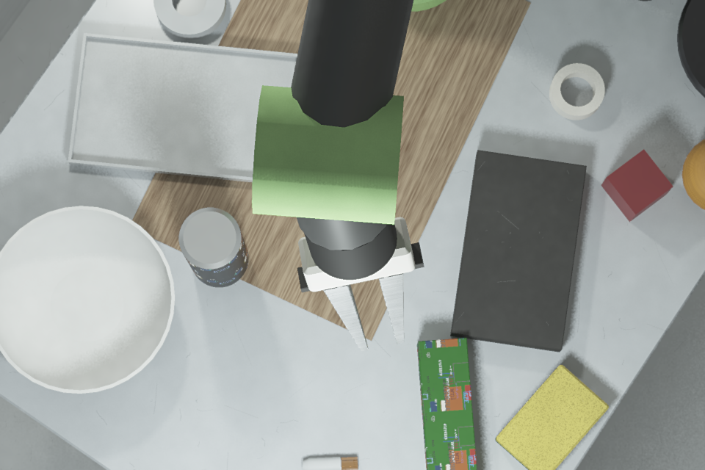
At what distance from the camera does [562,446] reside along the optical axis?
1.87m

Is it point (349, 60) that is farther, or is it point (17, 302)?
point (17, 302)

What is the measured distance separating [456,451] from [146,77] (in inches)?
17.54

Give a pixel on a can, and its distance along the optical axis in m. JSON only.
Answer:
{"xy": [214, 247], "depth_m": 1.785}

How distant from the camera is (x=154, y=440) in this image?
189.5cm

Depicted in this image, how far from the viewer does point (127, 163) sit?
1929mm

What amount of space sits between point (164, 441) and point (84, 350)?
0.11 m

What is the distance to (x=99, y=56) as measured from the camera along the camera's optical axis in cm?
194.4

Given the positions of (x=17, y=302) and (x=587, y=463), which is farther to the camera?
(x=587, y=463)

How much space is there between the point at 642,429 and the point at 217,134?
83.8 centimetres

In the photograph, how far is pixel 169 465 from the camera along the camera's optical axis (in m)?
1.89

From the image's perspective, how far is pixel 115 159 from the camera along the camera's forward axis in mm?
1929

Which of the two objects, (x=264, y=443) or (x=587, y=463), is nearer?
(x=264, y=443)

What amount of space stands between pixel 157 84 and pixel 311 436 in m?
0.35

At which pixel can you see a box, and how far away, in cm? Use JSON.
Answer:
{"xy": [518, 251], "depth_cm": 189.5}

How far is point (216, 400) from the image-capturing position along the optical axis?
1.90 metres

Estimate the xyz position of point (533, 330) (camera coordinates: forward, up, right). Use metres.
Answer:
(1.884, -0.086, 0.162)

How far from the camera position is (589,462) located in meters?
2.54

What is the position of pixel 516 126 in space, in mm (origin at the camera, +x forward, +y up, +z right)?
(1937, 100, 151)
